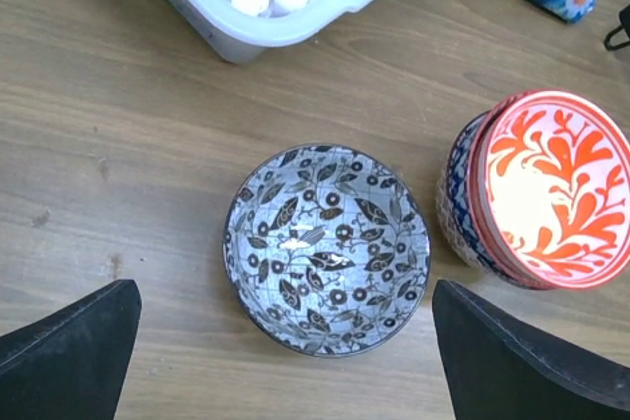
is the red-orange floral bowl located at (558,186) on the gripper's right side
Answer yes or no.
Yes

How far away does the red-orange floral bowl located at (558,186) sit from the point where this was shot? Tell me briefly.
The camera is separated from the red-orange floral bowl located at (558,186) by 34.1 centimetres.

